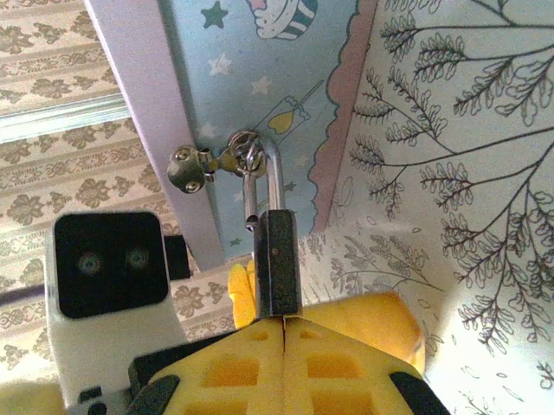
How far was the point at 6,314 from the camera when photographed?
66.1 centimetres

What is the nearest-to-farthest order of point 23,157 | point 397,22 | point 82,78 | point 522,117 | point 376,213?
1. point 522,117
2. point 397,22
3. point 376,213
4. point 82,78
5. point 23,157

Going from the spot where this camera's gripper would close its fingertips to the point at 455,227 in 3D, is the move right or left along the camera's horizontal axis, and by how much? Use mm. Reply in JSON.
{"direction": "right", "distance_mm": 46}

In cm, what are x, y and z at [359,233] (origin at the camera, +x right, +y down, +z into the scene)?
(3.6, 1.2, 15.2)

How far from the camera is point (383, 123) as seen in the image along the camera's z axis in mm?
110

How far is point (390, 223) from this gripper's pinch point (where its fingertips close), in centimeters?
5.7

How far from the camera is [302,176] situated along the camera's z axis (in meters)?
0.147

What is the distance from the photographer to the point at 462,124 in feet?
0.258

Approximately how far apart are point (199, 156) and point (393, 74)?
6.4 centimetres

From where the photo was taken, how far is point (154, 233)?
0.152m

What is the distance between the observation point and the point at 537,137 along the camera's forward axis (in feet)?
0.205

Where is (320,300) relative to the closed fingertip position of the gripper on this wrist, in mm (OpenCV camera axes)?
(29, 34, 158)

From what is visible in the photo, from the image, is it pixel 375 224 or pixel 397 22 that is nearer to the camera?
pixel 397 22

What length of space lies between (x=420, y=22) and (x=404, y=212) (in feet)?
0.184

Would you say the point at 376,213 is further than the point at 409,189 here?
Yes

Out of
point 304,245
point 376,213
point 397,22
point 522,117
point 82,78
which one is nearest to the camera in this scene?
point 522,117

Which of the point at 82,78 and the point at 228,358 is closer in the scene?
the point at 228,358

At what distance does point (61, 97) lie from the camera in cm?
71.1

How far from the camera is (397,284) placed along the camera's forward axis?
0.427ft

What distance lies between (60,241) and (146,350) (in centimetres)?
5.4

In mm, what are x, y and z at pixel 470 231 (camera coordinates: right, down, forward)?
(49, 6, 86)

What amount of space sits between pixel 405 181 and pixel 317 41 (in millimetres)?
51

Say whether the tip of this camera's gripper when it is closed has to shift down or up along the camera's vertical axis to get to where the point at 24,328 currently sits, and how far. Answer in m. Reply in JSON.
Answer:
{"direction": "down", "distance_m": 0.205}

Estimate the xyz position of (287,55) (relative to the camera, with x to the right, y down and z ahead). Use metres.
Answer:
(0.002, -0.045, 0.100)

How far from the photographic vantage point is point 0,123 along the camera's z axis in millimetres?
712

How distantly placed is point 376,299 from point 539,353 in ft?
0.165

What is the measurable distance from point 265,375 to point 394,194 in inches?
3.00
